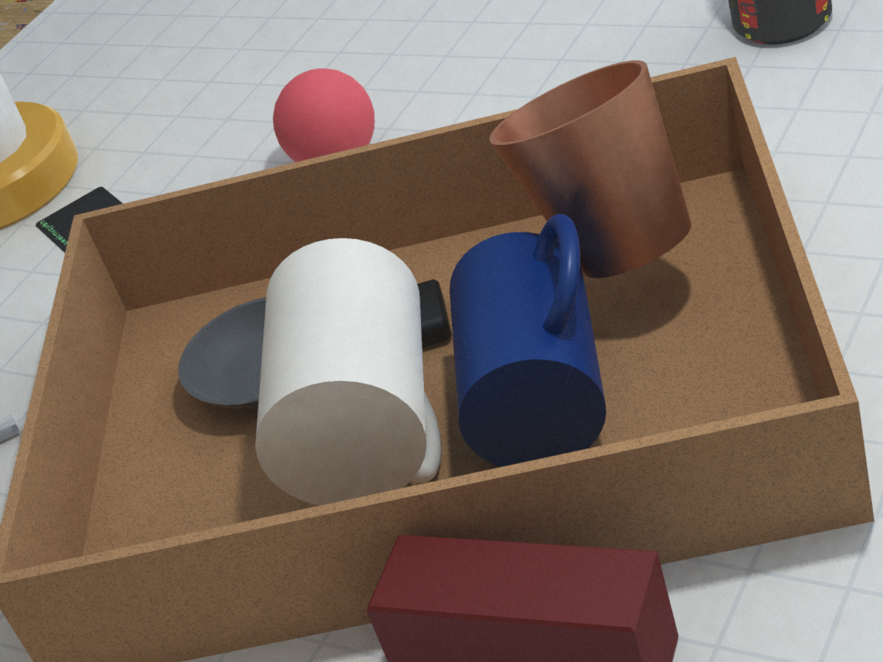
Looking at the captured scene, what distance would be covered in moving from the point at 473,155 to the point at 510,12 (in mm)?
271

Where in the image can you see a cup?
(600, 166)

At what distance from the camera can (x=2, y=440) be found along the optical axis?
974mm

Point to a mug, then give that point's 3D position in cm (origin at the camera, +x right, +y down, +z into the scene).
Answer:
[344,376], at (-4.4, 2.1, 75.9)

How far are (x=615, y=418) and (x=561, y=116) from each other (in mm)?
174

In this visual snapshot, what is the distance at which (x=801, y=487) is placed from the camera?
0.747 meters

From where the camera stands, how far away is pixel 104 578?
76.6 cm

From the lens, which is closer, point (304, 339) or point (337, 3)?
point (304, 339)

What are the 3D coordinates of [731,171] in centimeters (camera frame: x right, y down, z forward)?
(17.2, -9.5, 99.2)

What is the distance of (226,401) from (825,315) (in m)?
0.330

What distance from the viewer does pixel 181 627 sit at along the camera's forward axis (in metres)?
0.788

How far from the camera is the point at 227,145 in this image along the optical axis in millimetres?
1171

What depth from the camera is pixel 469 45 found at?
3.913 feet

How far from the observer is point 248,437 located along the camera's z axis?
0.915m

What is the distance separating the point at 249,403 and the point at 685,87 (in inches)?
12.04

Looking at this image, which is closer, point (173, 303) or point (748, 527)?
point (748, 527)

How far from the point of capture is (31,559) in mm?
808

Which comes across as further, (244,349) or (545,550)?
(244,349)

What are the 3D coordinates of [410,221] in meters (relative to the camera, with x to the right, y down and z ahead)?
(-0.019, -0.066, 1.005)
